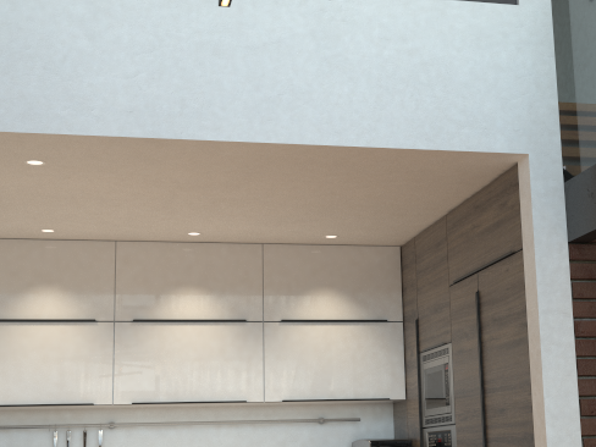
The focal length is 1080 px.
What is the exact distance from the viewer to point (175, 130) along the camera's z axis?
4.44 meters

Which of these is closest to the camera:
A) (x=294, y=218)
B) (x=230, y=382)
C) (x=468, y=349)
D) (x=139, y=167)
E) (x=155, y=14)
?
(x=155, y=14)

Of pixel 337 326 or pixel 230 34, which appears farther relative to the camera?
pixel 337 326

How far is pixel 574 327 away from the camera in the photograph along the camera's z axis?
4577 mm

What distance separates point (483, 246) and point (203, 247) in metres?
1.91

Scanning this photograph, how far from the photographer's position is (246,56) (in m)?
4.57

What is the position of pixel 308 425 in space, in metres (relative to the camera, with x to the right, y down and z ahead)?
(0.07, 1.25, 6.69)

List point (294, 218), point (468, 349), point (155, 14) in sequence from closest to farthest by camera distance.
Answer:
point (155, 14) < point (468, 349) < point (294, 218)

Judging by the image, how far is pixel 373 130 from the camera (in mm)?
4601

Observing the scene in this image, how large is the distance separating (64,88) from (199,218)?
1596 mm

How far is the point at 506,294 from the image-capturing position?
4932mm

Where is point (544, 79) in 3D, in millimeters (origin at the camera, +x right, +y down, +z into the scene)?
(1104, -645, 4802)

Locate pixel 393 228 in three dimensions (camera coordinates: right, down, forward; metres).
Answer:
(0.55, 0.03, 6.21)

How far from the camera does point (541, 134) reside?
4.74 meters

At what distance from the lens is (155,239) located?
6407 millimetres

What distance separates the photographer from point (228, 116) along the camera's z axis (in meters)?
4.50

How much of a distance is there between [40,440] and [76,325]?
0.73m

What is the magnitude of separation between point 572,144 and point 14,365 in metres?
3.33

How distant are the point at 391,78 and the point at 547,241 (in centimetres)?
98

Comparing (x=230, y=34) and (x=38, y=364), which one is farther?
(x=38, y=364)

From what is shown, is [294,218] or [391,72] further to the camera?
[294,218]

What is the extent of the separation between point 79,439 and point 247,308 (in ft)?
4.05

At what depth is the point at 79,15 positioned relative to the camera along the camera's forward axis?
4.48 metres
